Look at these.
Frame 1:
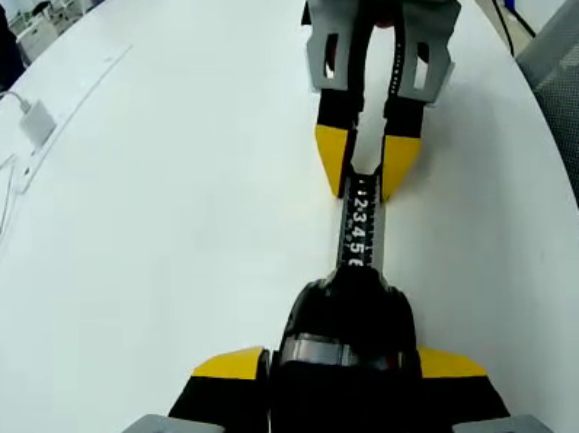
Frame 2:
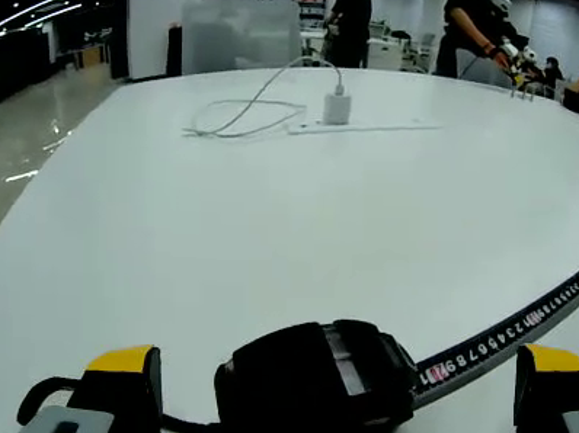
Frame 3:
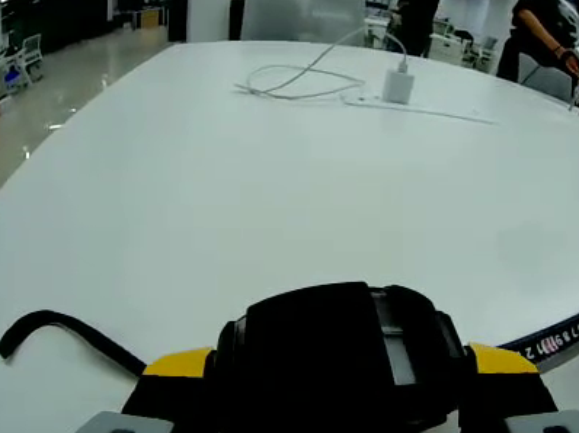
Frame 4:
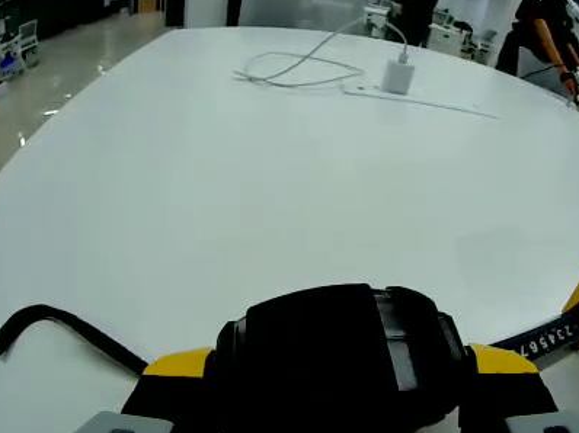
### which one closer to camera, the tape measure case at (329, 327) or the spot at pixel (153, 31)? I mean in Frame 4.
The tape measure case at (329, 327).

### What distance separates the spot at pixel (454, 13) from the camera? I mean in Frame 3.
465.8 centimetres.

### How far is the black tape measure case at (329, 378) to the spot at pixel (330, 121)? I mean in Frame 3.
36.4 centimetres.

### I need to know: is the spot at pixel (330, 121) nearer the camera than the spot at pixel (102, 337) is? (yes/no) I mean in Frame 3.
No.

